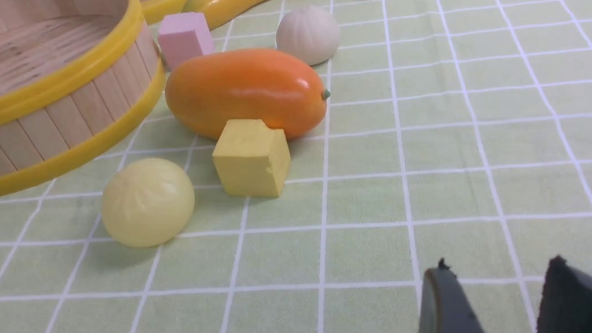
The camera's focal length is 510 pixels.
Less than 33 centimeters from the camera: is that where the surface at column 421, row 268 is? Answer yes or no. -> yes
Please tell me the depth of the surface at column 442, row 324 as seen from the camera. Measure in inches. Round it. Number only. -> 3
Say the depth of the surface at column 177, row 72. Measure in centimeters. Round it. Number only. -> 34
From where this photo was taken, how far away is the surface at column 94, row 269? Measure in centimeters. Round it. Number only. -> 30
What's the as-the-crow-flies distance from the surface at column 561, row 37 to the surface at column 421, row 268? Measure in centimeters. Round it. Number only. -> 22
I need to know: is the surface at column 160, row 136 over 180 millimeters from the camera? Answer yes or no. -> yes
